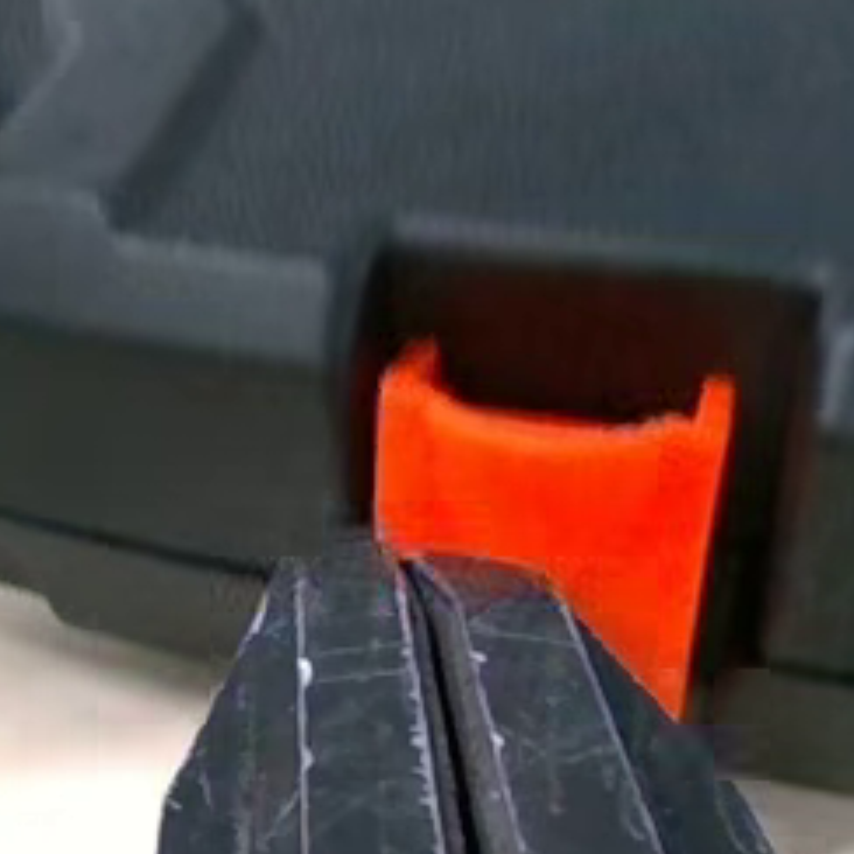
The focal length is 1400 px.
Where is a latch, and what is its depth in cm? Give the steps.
Position in the image: (554, 505)
Edge pixels: (376, 501), (712, 549)
Size in the image = √((712 − 376)² + (549 − 501)²) = 339 px
Physical size ≈ 2.8 cm
Depth = focal length × physical size ÷ size in the image = 1400 × 2.8 ÷ 339 = 11.6 cm
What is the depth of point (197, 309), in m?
0.12
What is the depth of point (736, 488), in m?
0.12
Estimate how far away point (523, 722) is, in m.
0.07
